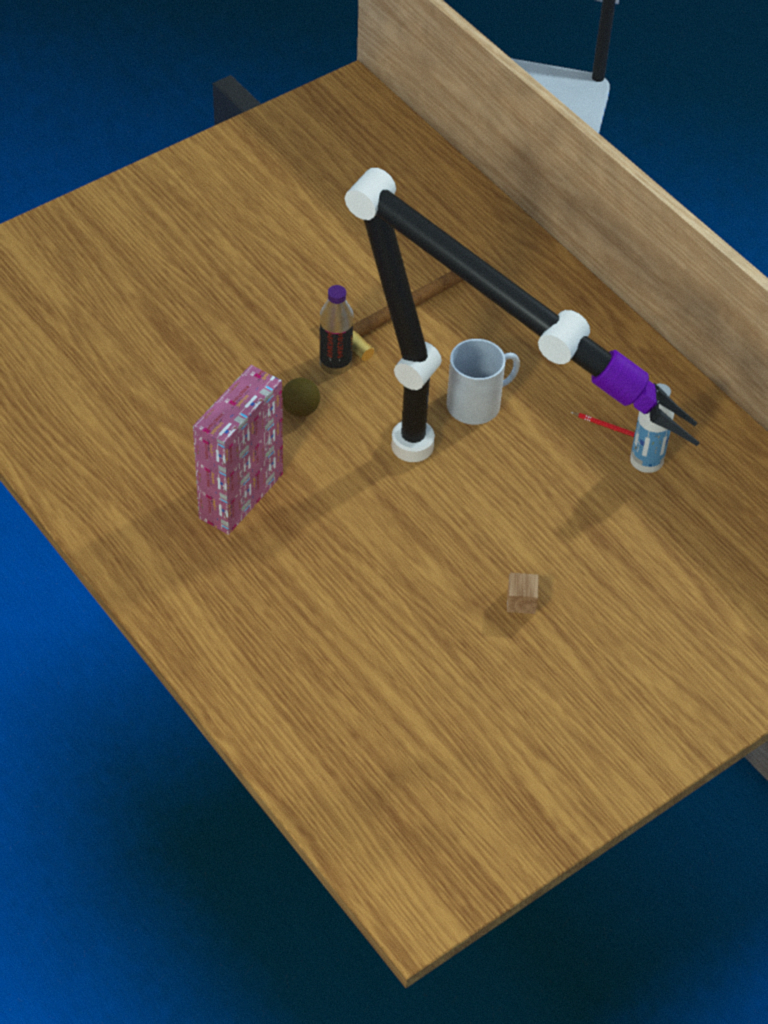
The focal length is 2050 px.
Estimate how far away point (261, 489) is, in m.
3.245
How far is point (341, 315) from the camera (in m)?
3.330
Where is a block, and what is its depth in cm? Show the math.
Location: (522, 593)
Opposite edges: (521, 612), (524, 574)
Size in pixels = √((524 - 521)² + (612 - 574)²) = 38 px
Real size ≈ 5.8 cm
Depth = focal length · real size / size in pixels = 2050 · 5.8 / 38 = 312.9 cm
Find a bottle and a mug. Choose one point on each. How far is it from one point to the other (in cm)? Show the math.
Bottle: at (336, 332), depth ≈ 334.9 cm
Mug: at (477, 380), depth ≈ 328.7 cm
Offset across the image ≈ 24.3 cm
Depth offset = 334.9 - 328.7 = 6.2 cm
Total distance = √(offset across the image² + depth offset²) = √(24.3² + 6.2²) = 25.1 cm
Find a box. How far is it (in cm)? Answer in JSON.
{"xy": [239, 449], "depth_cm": 309.7}
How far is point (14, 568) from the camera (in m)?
4.201
